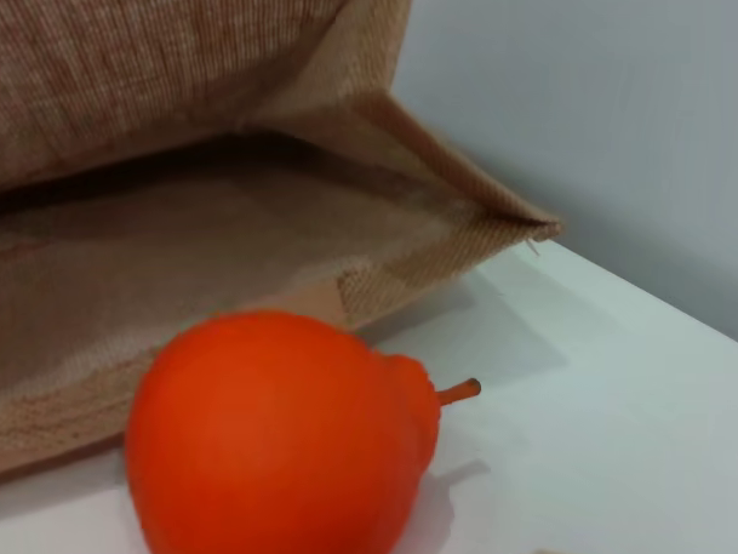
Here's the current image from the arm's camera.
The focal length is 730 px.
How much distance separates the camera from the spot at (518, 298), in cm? About 29.8 cm.
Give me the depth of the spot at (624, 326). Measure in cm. About 28.5 cm.
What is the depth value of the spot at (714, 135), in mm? About 307 mm.
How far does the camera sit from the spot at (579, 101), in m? About 0.356 m.
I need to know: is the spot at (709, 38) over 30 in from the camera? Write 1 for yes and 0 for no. 0
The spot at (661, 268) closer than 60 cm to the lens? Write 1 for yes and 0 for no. 1
